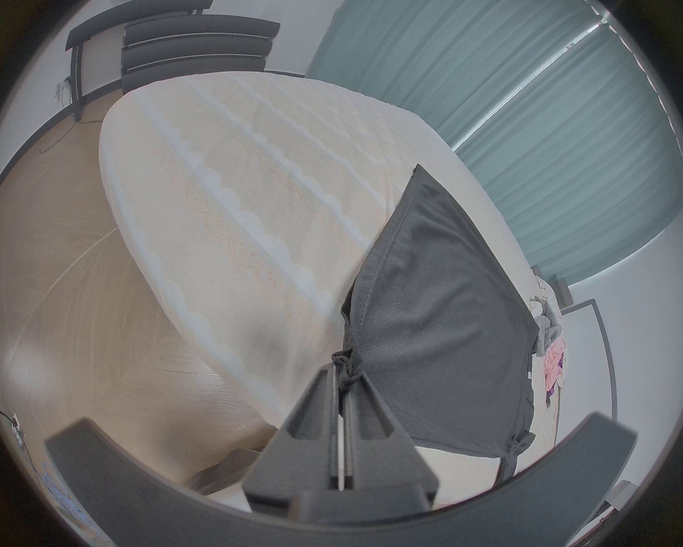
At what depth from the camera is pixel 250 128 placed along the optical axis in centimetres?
16.6

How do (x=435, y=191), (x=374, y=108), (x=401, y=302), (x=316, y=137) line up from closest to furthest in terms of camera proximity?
(x=401, y=302)
(x=316, y=137)
(x=435, y=191)
(x=374, y=108)

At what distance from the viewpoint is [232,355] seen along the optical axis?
3.94 inches

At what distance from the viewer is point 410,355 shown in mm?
142

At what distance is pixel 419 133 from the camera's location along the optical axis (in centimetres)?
59.8

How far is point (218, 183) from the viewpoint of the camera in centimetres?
12.6

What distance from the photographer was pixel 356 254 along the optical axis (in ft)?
0.552

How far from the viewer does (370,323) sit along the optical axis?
0.135 m

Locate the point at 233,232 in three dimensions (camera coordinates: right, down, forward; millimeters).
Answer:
(-78, -30, 121)

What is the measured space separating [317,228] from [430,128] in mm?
1299

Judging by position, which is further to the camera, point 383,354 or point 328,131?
point 328,131

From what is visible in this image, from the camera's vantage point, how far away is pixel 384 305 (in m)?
0.148

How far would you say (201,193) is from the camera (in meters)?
0.117

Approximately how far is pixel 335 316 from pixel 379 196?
16.6cm

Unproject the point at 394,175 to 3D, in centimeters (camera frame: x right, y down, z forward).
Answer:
(8.8, -16.1, 27.4)

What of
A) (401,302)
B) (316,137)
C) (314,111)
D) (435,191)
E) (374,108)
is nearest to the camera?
(401,302)

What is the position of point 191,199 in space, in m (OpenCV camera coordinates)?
(-0.114, -0.056, 0.112)

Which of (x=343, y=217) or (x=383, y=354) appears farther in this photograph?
(x=343, y=217)

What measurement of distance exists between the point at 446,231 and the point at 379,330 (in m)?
0.217

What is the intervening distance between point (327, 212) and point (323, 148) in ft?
0.377

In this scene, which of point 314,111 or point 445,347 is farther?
point 314,111

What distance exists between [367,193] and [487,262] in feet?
0.980

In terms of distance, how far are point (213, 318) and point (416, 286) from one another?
0.176 metres
